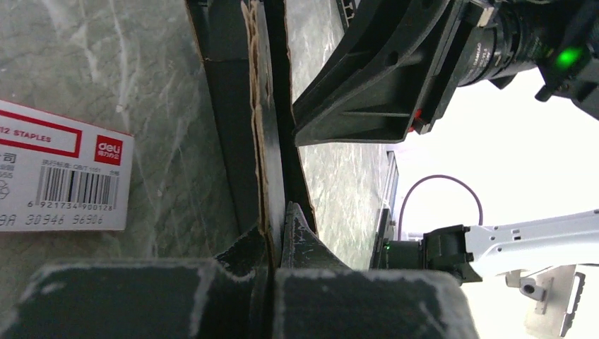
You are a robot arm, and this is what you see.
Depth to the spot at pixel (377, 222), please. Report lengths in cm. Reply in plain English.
The spot at pixel (377, 222) lies at roughly 55.0cm from the camera.
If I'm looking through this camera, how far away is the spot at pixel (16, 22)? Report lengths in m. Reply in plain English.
From the viewpoint of this photo, the spot at pixel (16, 22) is 0.104m away.
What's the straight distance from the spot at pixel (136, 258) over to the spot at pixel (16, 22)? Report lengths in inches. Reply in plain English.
The 3D distance between the spot at pixel (136, 258) and the spot at pixel (16, 22) comes to 3.9in.
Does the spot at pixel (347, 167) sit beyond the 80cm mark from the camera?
No
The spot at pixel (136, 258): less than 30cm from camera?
Yes
